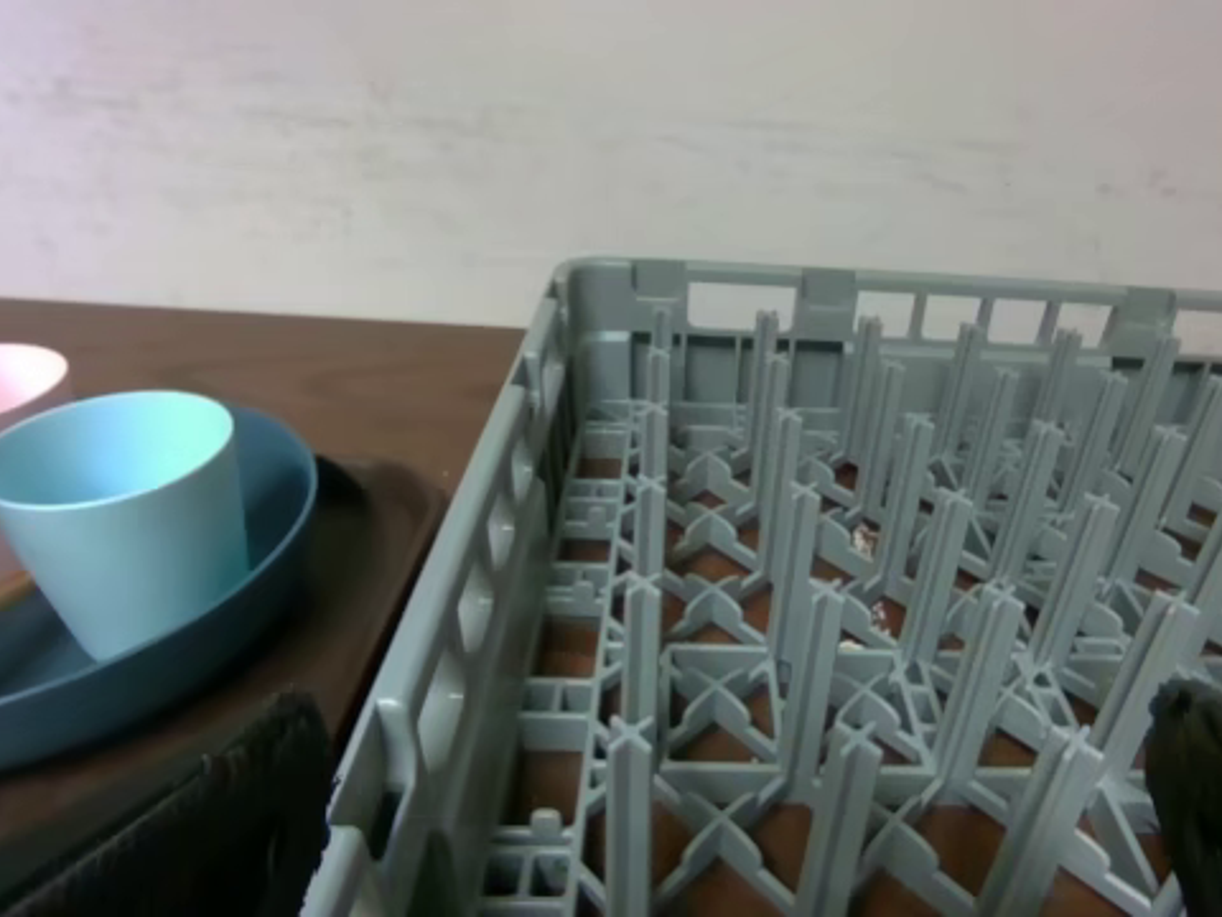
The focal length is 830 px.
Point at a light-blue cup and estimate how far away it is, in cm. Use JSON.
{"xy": [159, 546], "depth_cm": 27.4}
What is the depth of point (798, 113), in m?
0.54
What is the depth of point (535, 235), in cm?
57.7
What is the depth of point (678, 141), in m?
0.55
